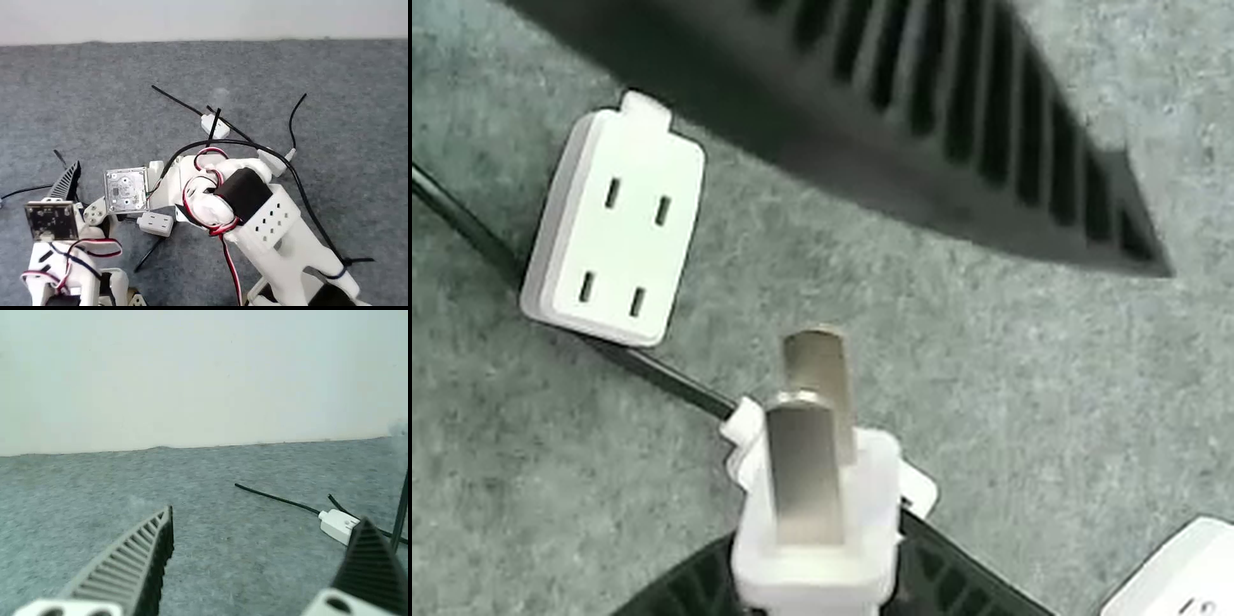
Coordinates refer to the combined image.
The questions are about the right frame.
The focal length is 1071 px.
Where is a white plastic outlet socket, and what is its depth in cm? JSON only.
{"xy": [617, 219], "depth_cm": 24.2}
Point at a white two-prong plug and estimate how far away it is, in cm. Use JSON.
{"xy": [811, 498], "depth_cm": 10.7}
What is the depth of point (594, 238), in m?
0.240
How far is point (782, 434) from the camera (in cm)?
10.3
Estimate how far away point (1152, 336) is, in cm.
33.1
